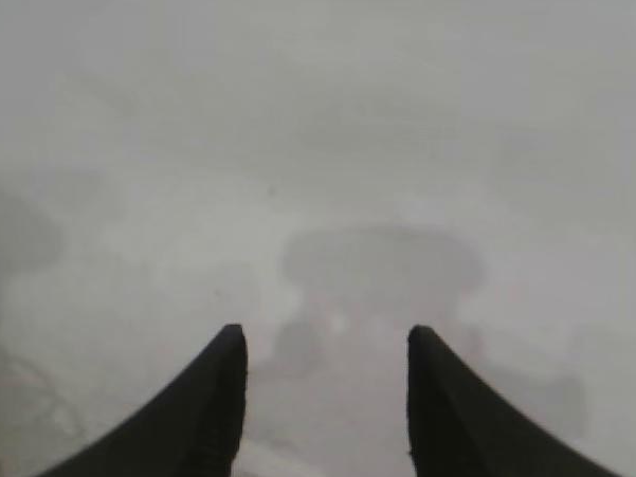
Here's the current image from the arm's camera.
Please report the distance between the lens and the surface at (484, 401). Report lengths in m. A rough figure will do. Around 0.09 meters.
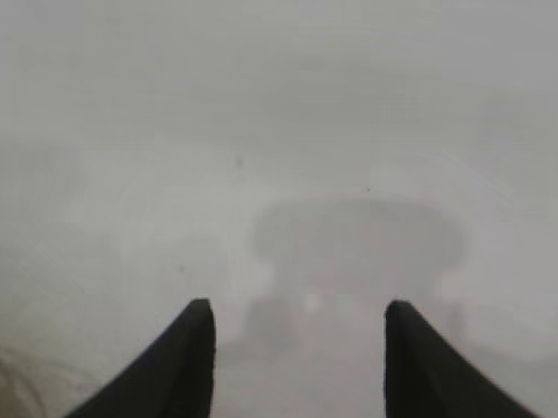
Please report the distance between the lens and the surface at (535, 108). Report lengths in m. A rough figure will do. Around 0.24 meters.
